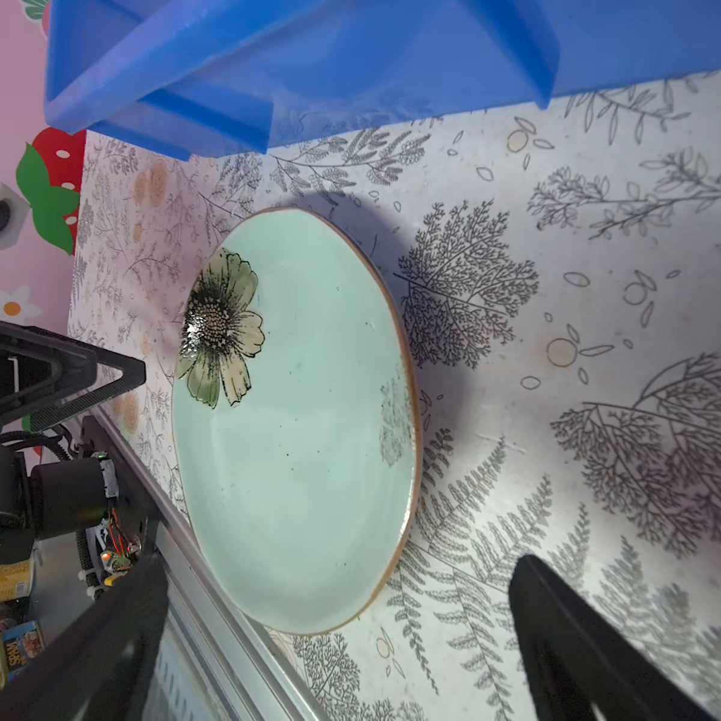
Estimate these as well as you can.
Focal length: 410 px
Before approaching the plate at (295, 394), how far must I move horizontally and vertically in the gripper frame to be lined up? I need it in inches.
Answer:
Left by 0.8 inches, then down by 1.0 inches.
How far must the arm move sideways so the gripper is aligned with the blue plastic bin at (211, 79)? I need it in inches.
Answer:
Left by 1.9 inches.
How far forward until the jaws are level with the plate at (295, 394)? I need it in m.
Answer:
0.116 metres.
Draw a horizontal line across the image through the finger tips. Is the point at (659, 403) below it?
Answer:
No.
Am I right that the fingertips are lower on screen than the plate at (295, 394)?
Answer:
Yes.
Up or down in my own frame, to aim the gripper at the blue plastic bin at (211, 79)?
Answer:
Up.
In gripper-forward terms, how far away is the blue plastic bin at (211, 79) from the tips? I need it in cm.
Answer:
12.3 centimetres.
